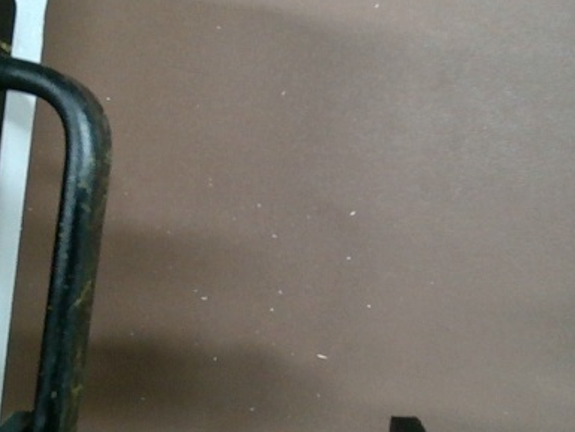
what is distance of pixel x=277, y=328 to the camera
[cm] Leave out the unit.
28.0

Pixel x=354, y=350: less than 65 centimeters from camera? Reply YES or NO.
YES.

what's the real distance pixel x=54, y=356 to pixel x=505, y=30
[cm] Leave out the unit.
23.9

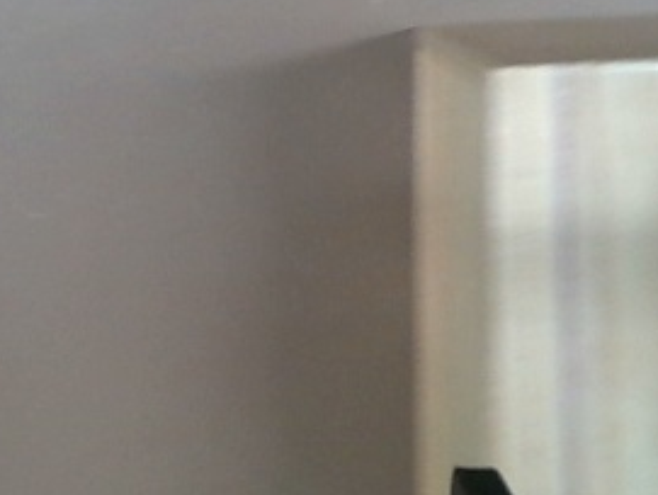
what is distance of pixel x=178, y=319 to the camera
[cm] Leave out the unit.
63.0

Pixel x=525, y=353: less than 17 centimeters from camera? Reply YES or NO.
NO.

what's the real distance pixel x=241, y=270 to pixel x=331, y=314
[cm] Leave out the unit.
6.7

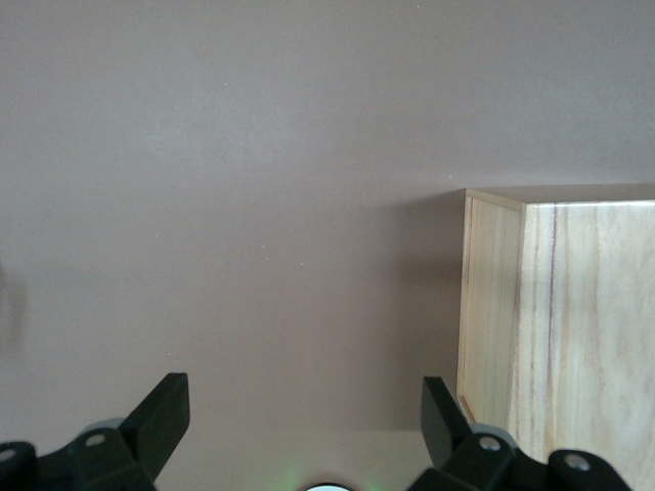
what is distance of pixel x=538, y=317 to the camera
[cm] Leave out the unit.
40.6

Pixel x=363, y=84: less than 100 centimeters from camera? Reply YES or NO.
YES.

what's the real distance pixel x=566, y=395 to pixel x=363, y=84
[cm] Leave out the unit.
46.7

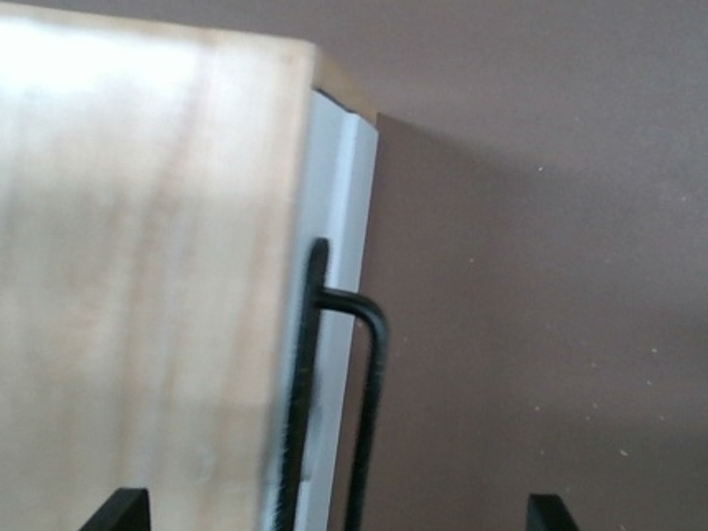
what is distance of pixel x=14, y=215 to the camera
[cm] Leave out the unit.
21.6

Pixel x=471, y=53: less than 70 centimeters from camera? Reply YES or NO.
YES.

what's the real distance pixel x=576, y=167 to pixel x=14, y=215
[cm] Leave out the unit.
30.6

